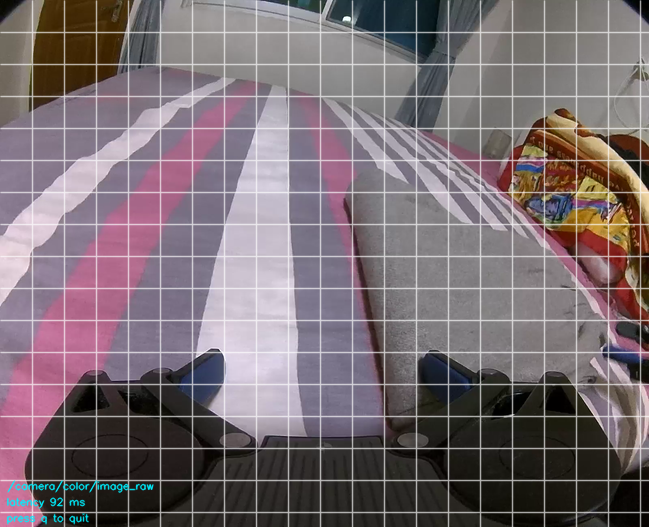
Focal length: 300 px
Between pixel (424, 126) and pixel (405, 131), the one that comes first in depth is pixel (405, 131).
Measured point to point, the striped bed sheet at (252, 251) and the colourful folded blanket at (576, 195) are 908mm apart.
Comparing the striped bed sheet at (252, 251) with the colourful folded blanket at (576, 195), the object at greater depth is the colourful folded blanket.
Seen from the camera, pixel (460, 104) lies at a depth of 1826mm.
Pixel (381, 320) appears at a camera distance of 174mm.
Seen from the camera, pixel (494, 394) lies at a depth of 78mm.
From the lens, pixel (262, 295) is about 177mm away.
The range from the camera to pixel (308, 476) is 50mm.
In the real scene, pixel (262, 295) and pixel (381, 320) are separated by 72mm, point to point.
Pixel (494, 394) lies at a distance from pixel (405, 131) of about 1079mm.
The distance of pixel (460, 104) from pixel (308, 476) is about 2439mm.
